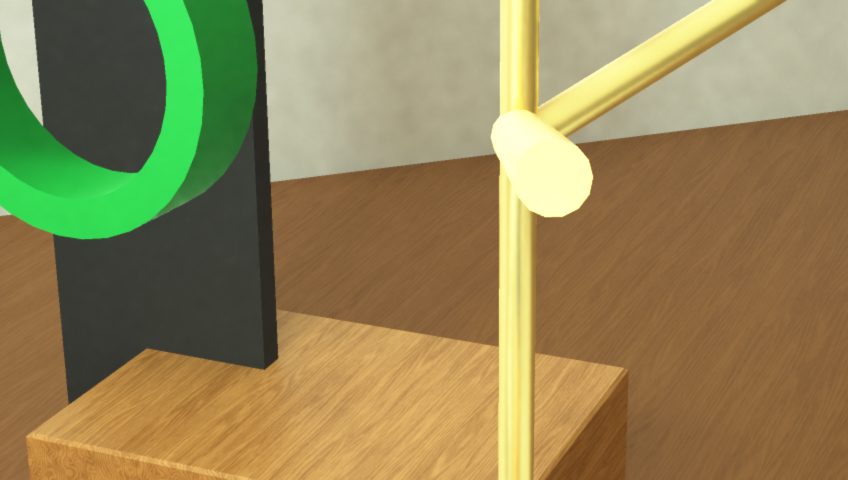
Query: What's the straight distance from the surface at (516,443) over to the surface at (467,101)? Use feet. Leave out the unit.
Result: 10.0
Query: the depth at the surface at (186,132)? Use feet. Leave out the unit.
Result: 1.5
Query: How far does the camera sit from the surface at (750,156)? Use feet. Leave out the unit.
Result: 11.4
